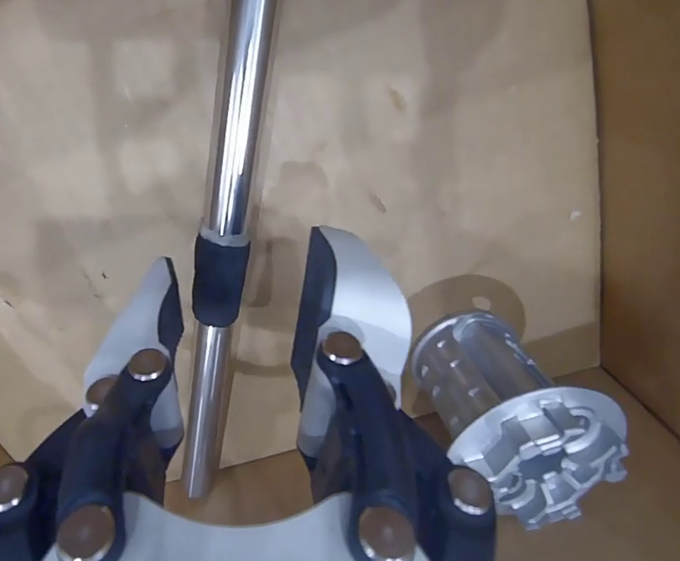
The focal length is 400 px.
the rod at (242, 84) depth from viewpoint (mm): 116
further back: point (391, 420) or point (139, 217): point (139, 217)
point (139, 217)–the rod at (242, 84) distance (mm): 61
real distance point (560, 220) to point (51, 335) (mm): 209
